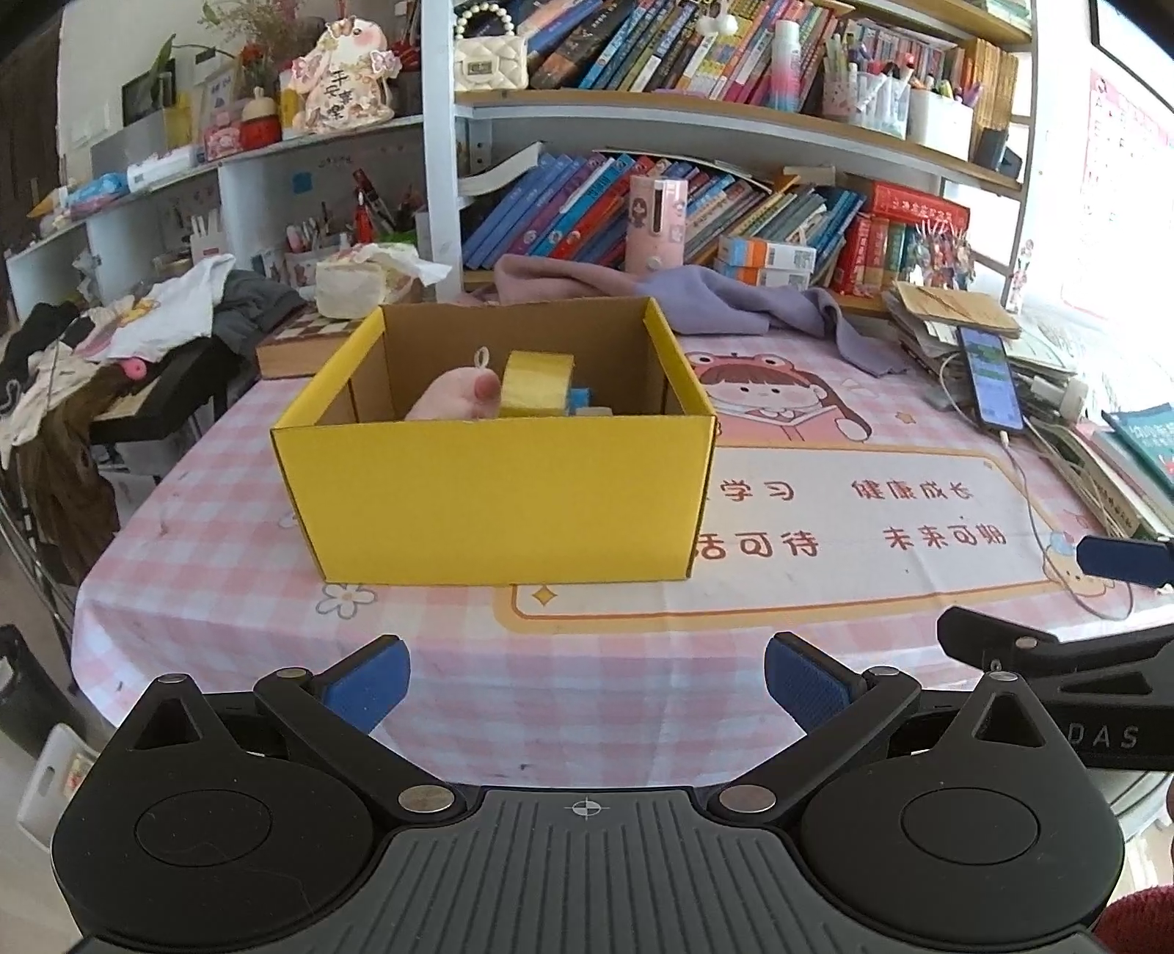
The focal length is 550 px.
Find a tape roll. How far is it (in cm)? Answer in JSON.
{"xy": [535, 382], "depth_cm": 34.7}
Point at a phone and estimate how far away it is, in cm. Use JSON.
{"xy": [990, 378], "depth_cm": 53.8}
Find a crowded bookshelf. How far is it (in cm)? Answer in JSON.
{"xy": [734, 118], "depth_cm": 62.7}
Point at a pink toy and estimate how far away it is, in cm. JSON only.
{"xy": [451, 392], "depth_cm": 39.0}
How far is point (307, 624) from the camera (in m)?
0.30
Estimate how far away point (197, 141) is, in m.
0.64
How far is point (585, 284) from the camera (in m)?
0.67
